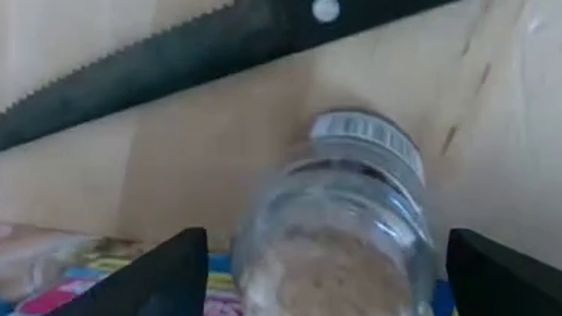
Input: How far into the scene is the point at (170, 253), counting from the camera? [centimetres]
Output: 9.0 cm
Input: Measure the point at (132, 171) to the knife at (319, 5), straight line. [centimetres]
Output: 7.7 cm
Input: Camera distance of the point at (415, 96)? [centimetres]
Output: 12.6 cm
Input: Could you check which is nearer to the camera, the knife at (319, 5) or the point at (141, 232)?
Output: the knife at (319, 5)
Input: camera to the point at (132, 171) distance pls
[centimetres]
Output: 15.0 cm
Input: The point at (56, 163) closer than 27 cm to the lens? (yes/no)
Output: yes
